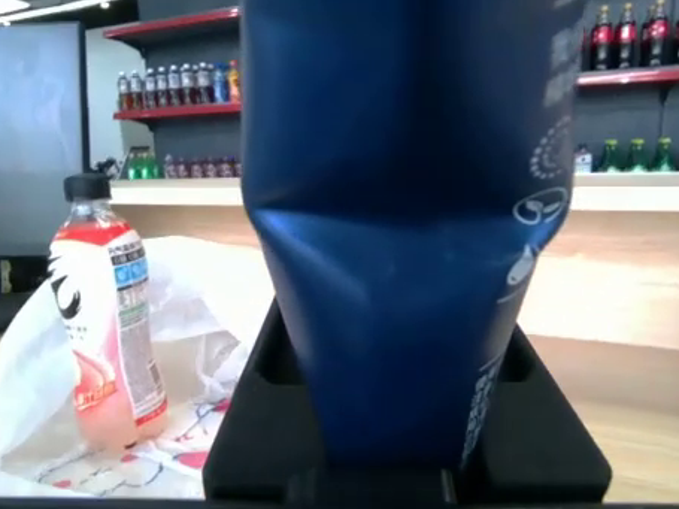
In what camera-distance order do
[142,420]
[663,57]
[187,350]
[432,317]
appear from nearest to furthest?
[432,317] → [142,420] → [187,350] → [663,57]

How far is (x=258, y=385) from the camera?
82 millimetres

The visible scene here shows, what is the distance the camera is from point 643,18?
1696 mm

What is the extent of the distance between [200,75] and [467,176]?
2.443m

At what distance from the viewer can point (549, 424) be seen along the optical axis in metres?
0.073

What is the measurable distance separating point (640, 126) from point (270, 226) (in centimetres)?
211.6

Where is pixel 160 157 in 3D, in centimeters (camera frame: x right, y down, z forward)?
(-89.9, -48.8, 248.2)

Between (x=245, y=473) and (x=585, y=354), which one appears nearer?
(x=245, y=473)

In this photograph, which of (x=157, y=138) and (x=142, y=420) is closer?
(x=142, y=420)

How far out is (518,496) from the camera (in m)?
0.065

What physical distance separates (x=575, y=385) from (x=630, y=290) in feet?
0.408

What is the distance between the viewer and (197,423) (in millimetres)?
426

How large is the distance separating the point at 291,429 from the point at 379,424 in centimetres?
1.8

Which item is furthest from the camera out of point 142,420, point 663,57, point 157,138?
point 157,138

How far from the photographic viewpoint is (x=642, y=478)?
33.1 cm

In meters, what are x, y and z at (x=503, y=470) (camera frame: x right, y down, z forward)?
(0.022, 0.029, 0.066)

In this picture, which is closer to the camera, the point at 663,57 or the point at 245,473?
the point at 245,473

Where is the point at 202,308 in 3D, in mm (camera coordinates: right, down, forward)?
(-131, 51, 470)

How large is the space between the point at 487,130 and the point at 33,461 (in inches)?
17.61

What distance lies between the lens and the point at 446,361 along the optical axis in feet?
0.185

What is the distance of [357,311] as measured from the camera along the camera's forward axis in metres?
0.053

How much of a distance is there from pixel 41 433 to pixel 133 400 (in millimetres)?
79

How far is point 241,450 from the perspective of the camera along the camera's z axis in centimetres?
7.0
